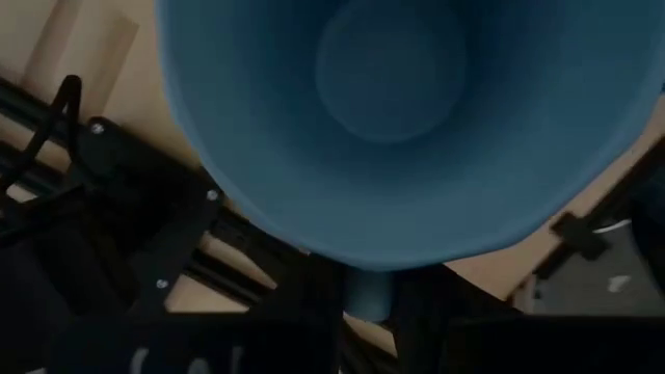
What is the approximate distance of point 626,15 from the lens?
61 mm

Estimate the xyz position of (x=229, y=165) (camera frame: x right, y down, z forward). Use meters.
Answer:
(-0.024, -0.006, 0.075)

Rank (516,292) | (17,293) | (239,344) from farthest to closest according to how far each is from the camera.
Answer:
(516,292), (17,293), (239,344)

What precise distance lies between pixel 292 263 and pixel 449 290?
266 mm

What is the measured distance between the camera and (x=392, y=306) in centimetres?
8.8

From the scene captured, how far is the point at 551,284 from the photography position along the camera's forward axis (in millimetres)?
352

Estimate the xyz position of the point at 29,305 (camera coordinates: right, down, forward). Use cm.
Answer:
(-13.8, 5.2, 15.1)

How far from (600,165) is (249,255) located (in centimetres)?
28.6

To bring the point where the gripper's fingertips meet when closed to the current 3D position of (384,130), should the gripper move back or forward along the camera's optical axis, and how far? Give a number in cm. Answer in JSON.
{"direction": "forward", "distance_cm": 2.4}

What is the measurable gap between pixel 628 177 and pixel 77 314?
442mm

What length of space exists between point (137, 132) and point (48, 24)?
0.10 metres

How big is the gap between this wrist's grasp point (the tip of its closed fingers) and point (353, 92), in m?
0.06

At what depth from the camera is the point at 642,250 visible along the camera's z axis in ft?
1.11

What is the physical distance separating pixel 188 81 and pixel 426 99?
0.09 meters

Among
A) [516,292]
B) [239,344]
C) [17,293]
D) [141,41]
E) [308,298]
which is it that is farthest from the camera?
[516,292]

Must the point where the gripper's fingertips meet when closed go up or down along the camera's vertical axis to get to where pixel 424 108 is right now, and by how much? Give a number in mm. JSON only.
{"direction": "up", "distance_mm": 50}

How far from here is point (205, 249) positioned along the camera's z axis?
0.33 meters

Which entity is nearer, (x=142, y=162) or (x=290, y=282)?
(x=290, y=282)

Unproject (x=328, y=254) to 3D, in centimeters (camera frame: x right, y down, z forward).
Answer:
(-0.1, 1.4, 7.5)

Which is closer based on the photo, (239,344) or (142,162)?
(239,344)

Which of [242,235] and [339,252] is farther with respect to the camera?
[242,235]

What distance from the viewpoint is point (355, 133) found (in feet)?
0.44

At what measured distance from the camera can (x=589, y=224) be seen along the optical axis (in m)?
0.33

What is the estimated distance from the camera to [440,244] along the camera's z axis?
0.07 m

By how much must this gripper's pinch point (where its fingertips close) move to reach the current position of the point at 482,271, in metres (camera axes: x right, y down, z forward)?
(0.146, 0.067, 0.246)

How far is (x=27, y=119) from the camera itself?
0.931ft

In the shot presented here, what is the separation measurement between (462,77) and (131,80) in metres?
0.28
